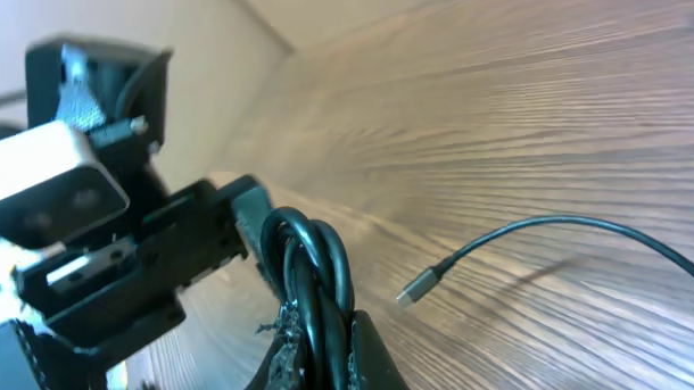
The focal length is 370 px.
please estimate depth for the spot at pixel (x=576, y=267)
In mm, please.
Roughly 250 millimetres from the viewpoint.
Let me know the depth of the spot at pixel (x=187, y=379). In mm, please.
Roughly 516 millimetres.
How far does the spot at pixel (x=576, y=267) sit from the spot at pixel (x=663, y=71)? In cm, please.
I'd say 16.8 centimetres.
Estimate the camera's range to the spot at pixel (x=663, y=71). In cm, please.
Maybe 27.9 centimetres.
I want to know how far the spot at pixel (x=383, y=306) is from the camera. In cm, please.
Maybe 34.4 centimetres.
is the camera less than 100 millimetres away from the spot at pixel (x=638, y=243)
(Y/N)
N.
